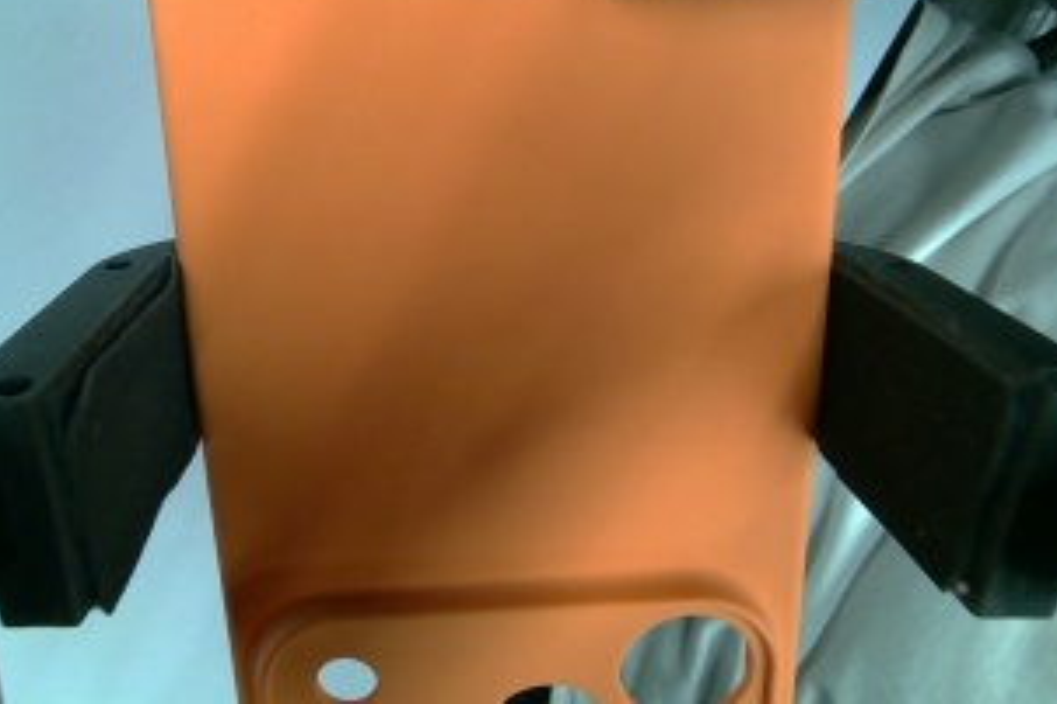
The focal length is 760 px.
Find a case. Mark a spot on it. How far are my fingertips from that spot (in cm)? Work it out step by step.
Where the fingertips would meet: pixel (520, 327), depth ≈ 11.2 cm
Case: pixel (498, 215), depth ≈ 7.8 cm
Forward = object depth - fingertip depth = 7.8 - 11.2 = -3.4 cm
Right of the fingertips ≈ -0.5 cm
Down from the fingertips ≈ -1.4 cm
Straight-line distance = √(forward² + right² + down²) = √((-3.4)² + (-0.5)² + (-1.4)²) = 3.7 cm
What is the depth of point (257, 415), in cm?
8.3
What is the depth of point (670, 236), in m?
0.08
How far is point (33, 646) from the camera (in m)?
0.17
